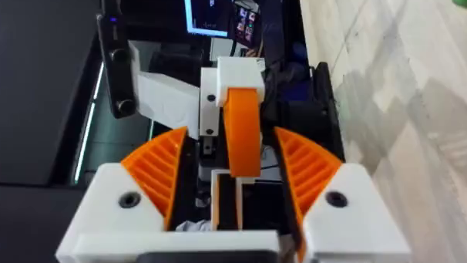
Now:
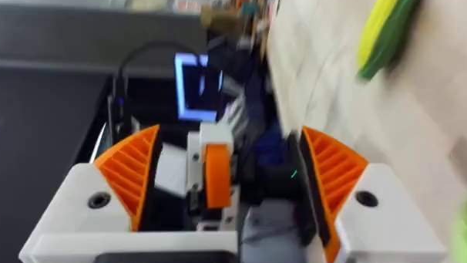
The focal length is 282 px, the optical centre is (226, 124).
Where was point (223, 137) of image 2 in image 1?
[250, 81]
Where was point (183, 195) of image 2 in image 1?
[195, 139]
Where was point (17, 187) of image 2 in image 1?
[26, 102]
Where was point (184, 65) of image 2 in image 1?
out of view
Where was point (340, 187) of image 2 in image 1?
on the gripper
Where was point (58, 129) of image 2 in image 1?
[60, 44]
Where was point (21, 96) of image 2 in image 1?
[16, 4]
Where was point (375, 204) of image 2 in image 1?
on the gripper
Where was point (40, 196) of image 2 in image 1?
[50, 112]
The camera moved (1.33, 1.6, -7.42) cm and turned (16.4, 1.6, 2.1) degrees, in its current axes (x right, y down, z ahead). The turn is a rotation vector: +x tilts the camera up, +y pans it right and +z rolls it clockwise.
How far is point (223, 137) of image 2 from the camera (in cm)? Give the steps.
Match in image 1: (250, 81)
Lens distortion: small
With the camera's turn undone = (250, 81) rotated by (-16.4, -1.6, -2.1) degrees = (242, 162)
Disparity in y = 162 - 137 = 25 px
Pixels from centre = 162 - 124 = 38 px
Depth = (focal length · move down - pixels from centre · move ahead) / disparity = (282 · 1.6 - 38 · (-7.42)) / 25 = (451.2 - (-281.96)) / 25 = 733.16 / 25 = 29.3 cm
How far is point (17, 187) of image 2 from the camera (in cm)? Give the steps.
Match in image 1: (26, 102)
Lens distortion: small
With the camera's turn undone = (26, 102) rotated by (-16.4, -1.6, -2.1) degrees = (10, 192)
Disparity in x = 10 - 17 = -7 px, too small to triangulate
Estimated depth ≈ 182.1 cm
